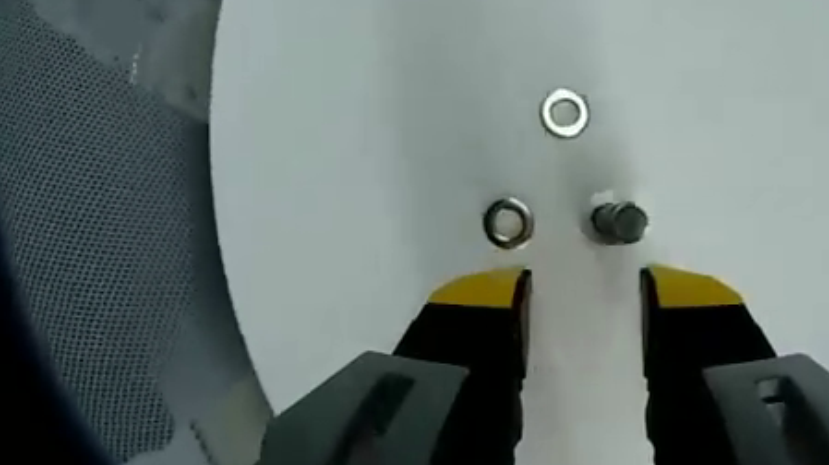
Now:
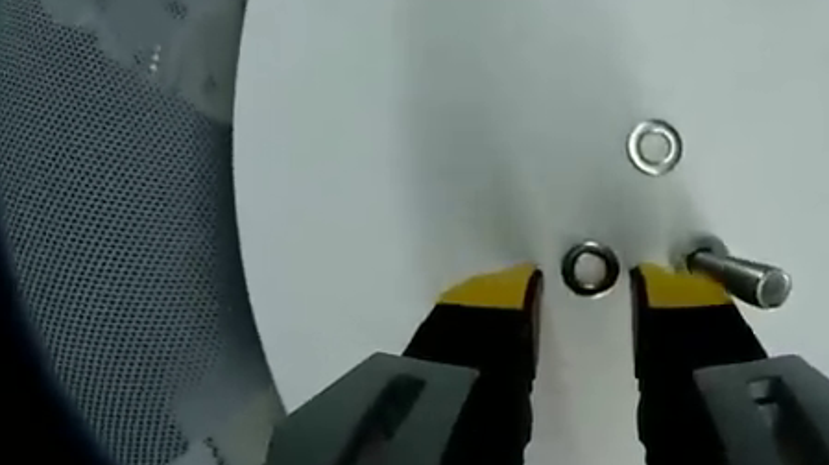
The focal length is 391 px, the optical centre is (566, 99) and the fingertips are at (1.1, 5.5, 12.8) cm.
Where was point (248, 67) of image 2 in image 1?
[223, 65]
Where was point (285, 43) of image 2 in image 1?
[254, 38]
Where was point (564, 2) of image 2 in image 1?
out of view
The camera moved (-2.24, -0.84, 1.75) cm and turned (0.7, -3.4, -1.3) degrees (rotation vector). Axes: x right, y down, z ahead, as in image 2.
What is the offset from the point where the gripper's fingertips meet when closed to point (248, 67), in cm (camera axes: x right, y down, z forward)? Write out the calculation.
In image 1: (223, 65)
Lens distortion: too large to triangulate
Depth by eye ≈ 15.9 cm
Right of the camera ≈ -17.3 cm
Down from the camera ≈ -1.7 cm
Offset = (right, down, depth) - fingertips = (-17.3, -1.7, 15.9) - (1.1, 5.5, 12.8) = (-18.4, -7.2, 3.1) cm
Between the fingers? no
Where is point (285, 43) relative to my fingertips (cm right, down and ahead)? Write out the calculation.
In image 1: (254, 38)
Lens distortion: too large to triangulate
Depth by eye ≈ 16.0 cm
Right of the camera ≈ -14.4 cm
Down from the camera ≈ -2.9 cm
Offset = (right, down, depth) - fingertips = (-14.4, -2.9, 16.0) - (1.1, 5.5, 12.8) = (-15.5, -8.4, 3.2) cm
Between the fingers? no
